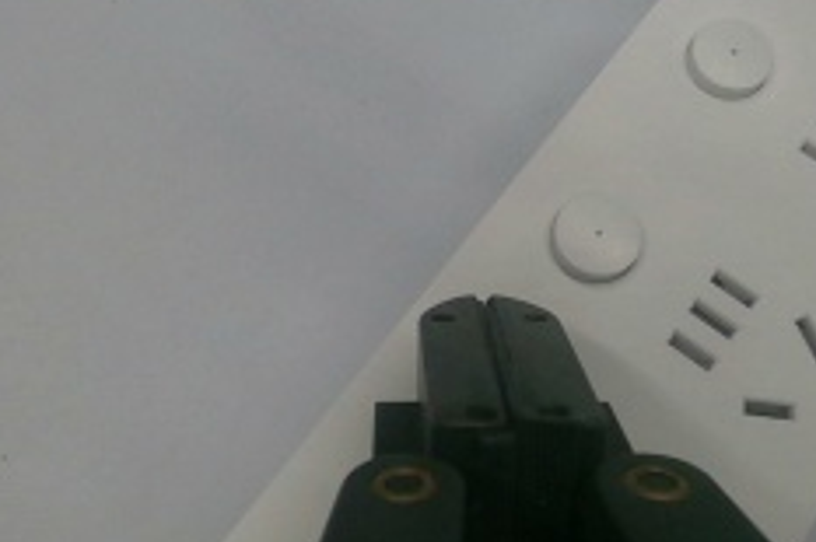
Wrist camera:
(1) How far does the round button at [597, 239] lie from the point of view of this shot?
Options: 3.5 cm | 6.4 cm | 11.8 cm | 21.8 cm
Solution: 11.8 cm
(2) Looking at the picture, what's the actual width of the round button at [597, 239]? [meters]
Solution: 0.014 m
